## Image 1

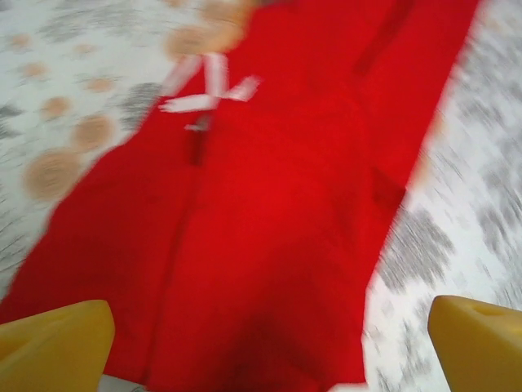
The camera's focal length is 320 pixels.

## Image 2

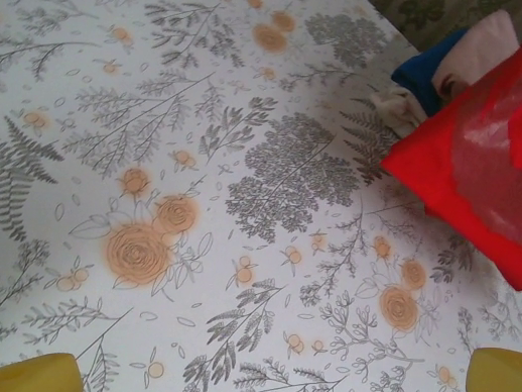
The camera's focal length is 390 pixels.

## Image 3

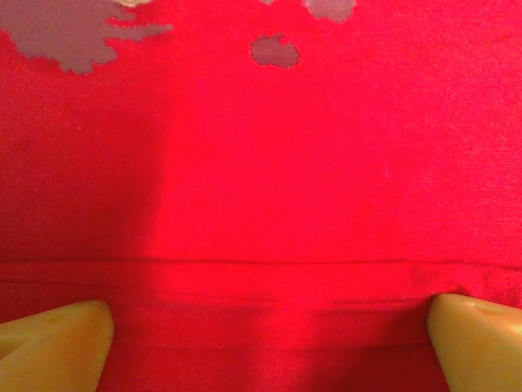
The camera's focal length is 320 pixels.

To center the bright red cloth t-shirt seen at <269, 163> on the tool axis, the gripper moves 0.0 inches left and 1.5 inches up.
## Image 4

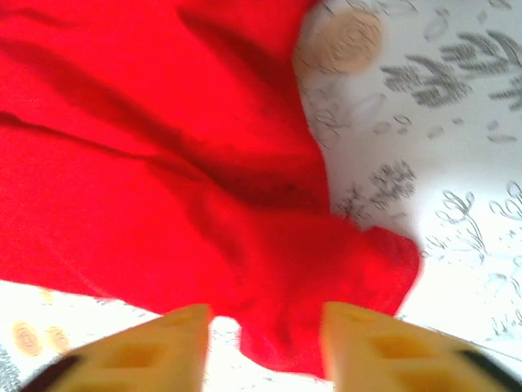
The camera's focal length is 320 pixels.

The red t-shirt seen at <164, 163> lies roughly 3.7 inches from the fingertips.
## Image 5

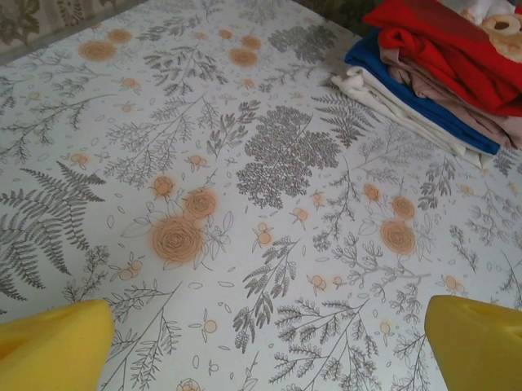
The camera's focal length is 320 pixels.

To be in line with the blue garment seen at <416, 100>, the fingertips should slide 7.6 inches right.
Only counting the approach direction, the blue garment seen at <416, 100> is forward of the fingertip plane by 13.8 inches.
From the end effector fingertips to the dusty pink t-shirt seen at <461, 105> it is 15.9 inches.
